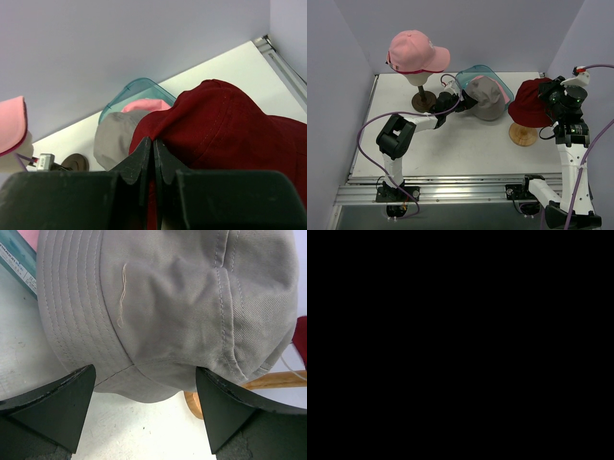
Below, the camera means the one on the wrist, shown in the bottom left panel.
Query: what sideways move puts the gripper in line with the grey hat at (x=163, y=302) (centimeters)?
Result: right 1 cm
